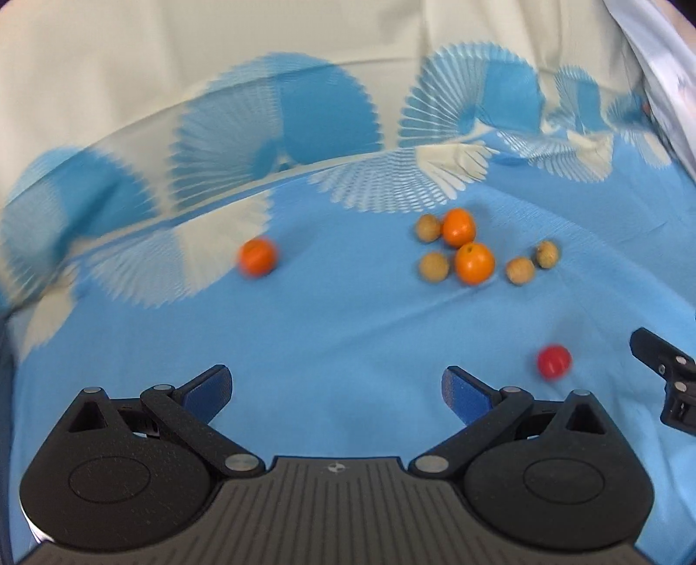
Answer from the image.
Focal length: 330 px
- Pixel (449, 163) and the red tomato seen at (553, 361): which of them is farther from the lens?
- Pixel (449, 163), it's more distant.
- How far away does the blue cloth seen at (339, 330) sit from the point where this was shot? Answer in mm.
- Roughly 274 mm.
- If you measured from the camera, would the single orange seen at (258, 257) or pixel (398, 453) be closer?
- Pixel (398, 453) is closer to the camera.
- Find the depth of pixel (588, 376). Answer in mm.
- About 216 mm.
